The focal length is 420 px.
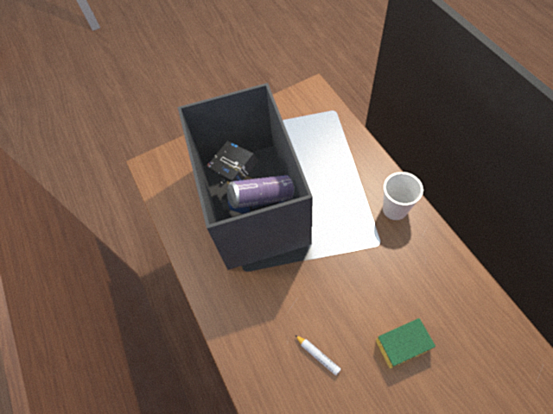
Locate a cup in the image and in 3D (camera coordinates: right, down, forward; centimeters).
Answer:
[402, 193], at (29.1, -3.1, 96.5)

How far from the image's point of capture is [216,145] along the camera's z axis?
1.02 meters

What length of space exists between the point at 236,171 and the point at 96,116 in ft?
4.76

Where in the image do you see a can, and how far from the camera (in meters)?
[260, 191], 0.829 meters

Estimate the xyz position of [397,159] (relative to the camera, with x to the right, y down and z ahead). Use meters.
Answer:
(0.430, -0.171, 1.484)

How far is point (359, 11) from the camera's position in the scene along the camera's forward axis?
2.27m

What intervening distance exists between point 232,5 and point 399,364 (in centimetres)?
217.9

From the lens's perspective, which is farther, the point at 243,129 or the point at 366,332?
the point at 243,129

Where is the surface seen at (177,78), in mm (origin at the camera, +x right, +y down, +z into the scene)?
(-503, -652, 2116)

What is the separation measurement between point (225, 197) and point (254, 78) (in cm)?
123.2

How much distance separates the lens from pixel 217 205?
101.2 centimetres

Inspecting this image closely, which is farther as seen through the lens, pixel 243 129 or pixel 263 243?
pixel 243 129

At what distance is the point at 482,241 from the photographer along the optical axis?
4.093 ft

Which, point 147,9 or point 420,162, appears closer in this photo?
point 420,162

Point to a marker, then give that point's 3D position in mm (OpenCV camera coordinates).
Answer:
[319,355], at (84, 294, 820)

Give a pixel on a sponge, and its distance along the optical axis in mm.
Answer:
(404, 342), 800 mm

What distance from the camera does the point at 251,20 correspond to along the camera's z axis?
2.29 m

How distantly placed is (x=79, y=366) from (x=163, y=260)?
0.91 metres

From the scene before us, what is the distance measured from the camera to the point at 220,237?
788mm

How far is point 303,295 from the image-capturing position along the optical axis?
0.90 metres

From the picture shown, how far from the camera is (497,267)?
48.85 inches
